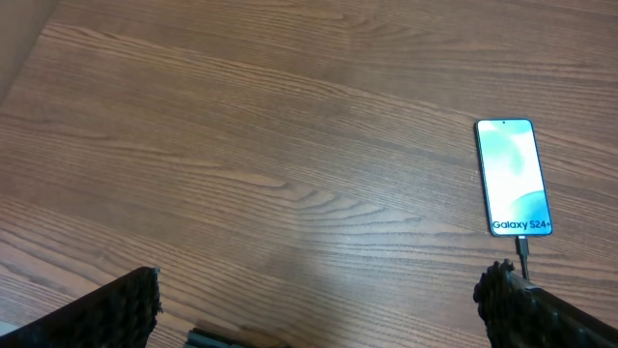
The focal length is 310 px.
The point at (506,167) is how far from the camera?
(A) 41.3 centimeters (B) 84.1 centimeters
(A)
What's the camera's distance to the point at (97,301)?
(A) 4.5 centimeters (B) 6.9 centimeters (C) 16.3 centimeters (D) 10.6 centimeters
(B)
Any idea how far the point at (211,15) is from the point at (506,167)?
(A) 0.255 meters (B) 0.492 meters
(B)
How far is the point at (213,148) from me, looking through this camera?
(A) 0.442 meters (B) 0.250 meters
(A)
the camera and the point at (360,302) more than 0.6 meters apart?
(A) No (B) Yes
(A)
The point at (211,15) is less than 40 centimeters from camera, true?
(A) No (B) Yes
(A)
